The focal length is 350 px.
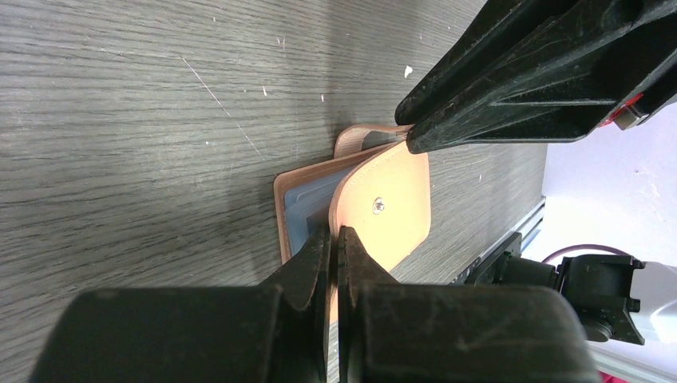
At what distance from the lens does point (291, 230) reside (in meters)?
0.156

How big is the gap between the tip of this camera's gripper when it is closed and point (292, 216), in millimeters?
20

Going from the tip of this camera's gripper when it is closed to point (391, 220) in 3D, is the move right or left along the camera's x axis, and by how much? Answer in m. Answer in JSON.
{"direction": "right", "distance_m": 0.030}

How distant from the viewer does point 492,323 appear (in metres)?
0.032

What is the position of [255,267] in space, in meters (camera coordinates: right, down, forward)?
(-0.036, 0.033, 0.152)

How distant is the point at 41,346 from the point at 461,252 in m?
0.334

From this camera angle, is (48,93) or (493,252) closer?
(48,93)

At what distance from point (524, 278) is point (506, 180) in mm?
123

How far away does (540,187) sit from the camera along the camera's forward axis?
62.5 centimetres

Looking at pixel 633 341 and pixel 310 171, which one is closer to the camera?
pixel 310 171

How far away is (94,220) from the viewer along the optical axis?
0.102m

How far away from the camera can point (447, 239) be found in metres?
0.318

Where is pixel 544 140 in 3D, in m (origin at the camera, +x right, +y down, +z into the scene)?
(0.093, -0.024, 0.154)

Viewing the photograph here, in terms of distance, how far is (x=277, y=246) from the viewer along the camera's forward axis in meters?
0.160

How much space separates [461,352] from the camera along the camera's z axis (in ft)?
0.100

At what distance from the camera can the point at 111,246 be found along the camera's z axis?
10.7 centimetres

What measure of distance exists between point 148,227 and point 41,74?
51 mm

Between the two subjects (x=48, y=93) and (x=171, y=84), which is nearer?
(x=48, y=93)

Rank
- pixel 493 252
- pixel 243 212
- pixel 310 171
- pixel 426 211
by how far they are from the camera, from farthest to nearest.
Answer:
pixel 493 252, pixel 426 211, pixel 310 171, pixel 243 212

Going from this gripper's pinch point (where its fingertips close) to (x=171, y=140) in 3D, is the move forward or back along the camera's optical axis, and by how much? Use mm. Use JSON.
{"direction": "back", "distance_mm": 34}

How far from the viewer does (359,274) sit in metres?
0.091

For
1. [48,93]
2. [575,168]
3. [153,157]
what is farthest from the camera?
[575,168]

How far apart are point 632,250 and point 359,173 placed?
687 mm

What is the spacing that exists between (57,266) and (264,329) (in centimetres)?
9.7

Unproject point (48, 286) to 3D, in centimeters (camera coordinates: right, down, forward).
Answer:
(-8.2, 2.6, 9.6)

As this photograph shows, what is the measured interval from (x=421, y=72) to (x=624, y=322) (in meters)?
0.317

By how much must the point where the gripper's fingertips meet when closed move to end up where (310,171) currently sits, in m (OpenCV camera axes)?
(-0.011, -0.028, 0.014)
